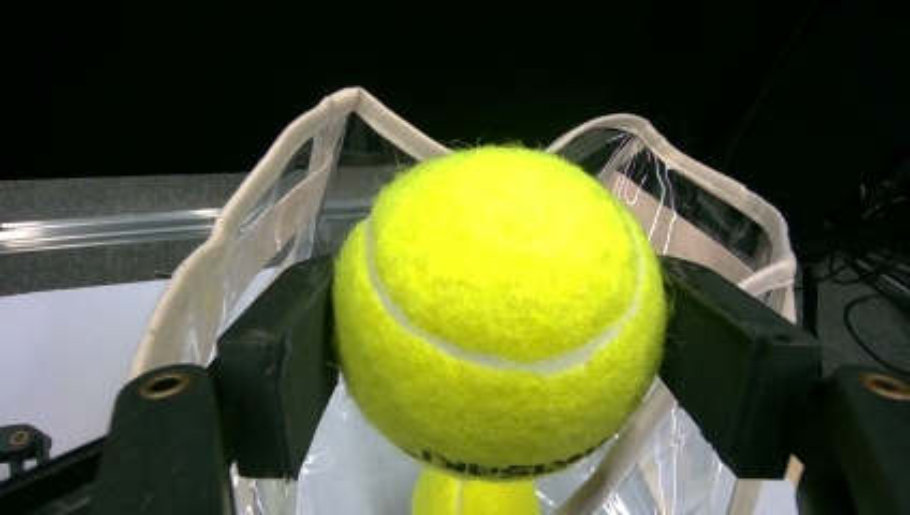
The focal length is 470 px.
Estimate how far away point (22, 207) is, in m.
1.17
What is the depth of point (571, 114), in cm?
132.2
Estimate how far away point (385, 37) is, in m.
1.03
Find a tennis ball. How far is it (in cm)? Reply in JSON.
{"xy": [496, 288], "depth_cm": 5.6}
